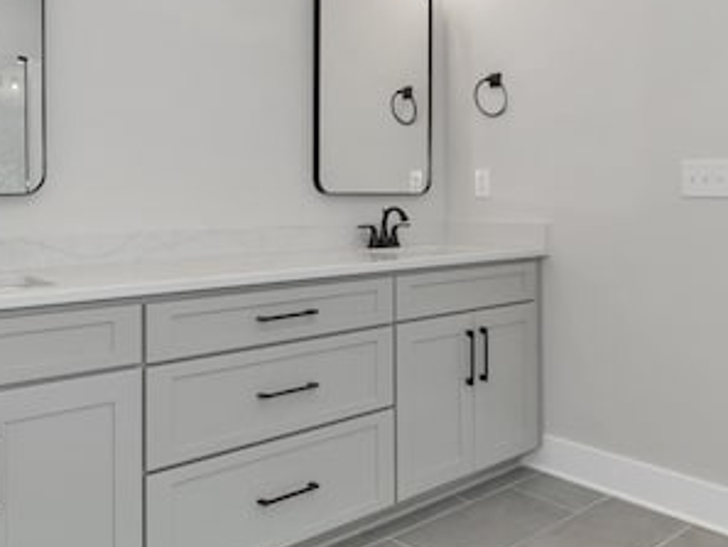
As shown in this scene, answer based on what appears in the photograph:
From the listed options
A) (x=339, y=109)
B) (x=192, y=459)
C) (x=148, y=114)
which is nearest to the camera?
(x=192, y=459)

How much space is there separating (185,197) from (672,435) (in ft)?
5.90

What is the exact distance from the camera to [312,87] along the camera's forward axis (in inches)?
113

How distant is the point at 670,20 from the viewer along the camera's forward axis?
8.30 feet

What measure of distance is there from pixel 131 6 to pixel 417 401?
5.04 feet

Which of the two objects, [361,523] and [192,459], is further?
[361,523]

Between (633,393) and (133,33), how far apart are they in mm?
2057

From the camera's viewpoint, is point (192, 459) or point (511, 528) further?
point (511, 528)

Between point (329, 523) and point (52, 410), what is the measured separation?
0.92 metres

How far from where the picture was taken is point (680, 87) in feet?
8.32

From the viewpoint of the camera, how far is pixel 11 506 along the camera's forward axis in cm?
176

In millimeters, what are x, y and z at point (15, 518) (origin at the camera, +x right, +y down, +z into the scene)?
(-743, 514, 1773)

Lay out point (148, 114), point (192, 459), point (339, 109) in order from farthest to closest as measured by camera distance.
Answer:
point (339, 109) → point (148, 114) → point (192, 459)

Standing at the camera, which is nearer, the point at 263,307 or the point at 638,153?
the point at 263,307

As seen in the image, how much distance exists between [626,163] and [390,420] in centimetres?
120

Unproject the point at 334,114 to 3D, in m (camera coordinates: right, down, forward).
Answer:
(-0.11, -0.61, 2.93)

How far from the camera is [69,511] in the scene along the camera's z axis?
72.6 inches

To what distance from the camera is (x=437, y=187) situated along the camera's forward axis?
335cm

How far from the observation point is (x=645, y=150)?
2.65 m

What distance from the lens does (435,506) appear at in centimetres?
278

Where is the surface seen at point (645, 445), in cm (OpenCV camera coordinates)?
(97, 58, 277)

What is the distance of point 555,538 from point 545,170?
1.28 meters

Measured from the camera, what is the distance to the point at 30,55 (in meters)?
2.18
